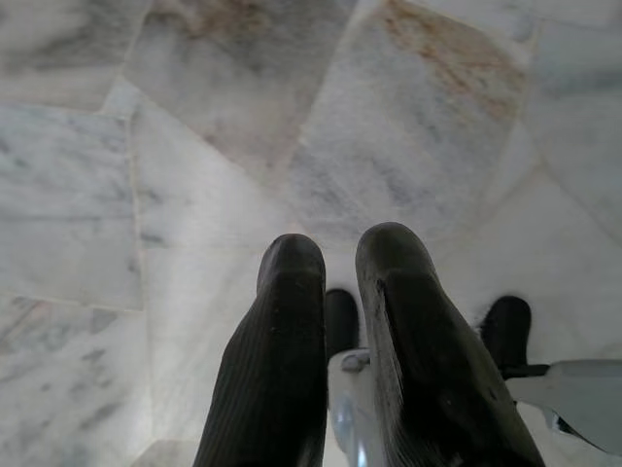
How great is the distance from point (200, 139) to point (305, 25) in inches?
9.89

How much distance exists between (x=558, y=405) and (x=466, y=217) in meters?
0.316

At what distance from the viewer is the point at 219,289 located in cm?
64.1

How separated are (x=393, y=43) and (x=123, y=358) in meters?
0.677

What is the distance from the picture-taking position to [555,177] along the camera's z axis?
0.642m

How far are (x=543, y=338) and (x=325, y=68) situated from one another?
1.855 feet

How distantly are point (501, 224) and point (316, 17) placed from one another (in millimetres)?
452

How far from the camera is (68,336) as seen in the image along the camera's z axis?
2.106 feet

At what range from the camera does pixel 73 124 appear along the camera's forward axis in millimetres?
638

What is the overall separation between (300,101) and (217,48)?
0.162 metres

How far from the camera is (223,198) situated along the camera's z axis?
0.638m

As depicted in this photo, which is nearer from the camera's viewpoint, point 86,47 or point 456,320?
point 456,320

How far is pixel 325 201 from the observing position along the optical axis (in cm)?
63.8

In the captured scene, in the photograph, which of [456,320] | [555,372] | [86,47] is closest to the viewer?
[456,320]

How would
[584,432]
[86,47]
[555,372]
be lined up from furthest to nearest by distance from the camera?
[86,47] → [555,372] → [584,432]

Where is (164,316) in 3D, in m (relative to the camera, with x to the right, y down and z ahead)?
(-0.247, 0.132, 0.642)

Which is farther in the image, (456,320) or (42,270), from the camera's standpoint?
(42,270)

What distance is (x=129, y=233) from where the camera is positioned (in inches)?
25.18

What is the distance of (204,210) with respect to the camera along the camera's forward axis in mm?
638

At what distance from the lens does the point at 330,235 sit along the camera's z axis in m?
0.638

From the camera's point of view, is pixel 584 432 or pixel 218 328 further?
pixel 218 328

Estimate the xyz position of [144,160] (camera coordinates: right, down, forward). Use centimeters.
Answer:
(-27.9, -12.3, 63.8)

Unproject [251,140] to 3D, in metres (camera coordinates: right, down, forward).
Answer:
(-0.105, -0.153, 0.636)
